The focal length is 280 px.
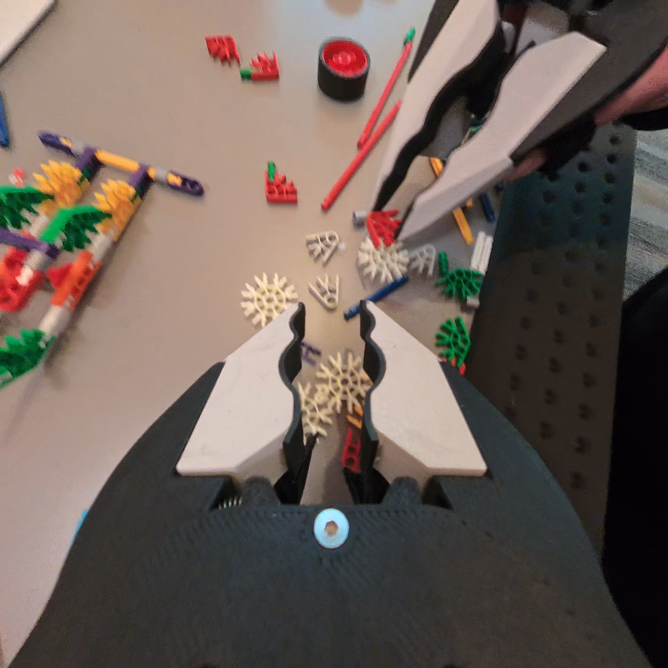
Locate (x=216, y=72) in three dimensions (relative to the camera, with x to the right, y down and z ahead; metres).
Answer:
(-0.098, -0.219, 0.235)

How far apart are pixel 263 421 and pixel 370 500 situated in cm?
13.1

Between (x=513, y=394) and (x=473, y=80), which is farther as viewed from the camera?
(x=513, y=394)

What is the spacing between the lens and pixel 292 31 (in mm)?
255

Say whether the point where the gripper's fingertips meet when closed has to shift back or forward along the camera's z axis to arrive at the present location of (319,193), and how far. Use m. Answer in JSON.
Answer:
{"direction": "forward", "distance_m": 0.068}

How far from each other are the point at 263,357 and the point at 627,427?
0.788 feet

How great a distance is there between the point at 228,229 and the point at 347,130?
134 millimetres

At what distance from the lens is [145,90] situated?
0.731 feet

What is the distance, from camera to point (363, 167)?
23.0cm

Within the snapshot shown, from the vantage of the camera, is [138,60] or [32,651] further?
[138,60]

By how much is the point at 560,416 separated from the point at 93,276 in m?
0.316

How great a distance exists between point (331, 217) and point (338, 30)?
200 mm

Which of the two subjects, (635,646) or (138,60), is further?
(138,60)

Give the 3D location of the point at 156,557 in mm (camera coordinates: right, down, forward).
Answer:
(-29, 36, 46)

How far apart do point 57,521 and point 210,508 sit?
17.3cm

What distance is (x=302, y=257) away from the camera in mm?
206

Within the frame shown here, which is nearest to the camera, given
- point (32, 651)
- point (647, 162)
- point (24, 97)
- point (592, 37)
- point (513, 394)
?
point (32, 651)

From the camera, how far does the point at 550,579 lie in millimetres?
47

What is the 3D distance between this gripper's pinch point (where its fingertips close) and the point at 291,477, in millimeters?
105

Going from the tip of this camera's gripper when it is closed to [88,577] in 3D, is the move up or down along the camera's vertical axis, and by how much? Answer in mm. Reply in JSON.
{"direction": "down", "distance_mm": 56}

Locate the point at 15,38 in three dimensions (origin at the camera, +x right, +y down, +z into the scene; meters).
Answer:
(-0.244, -0.226, 0.215)

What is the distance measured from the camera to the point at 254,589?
0.139ft

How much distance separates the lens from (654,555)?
0.526ft

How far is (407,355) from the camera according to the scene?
9.6 cm

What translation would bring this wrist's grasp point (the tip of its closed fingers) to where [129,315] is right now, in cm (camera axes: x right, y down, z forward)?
(-13.3, 0.3, 3.1)

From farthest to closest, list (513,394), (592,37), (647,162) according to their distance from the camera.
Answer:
(647,162), (513,394), (592,37)

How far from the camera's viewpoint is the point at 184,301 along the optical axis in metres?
0.189
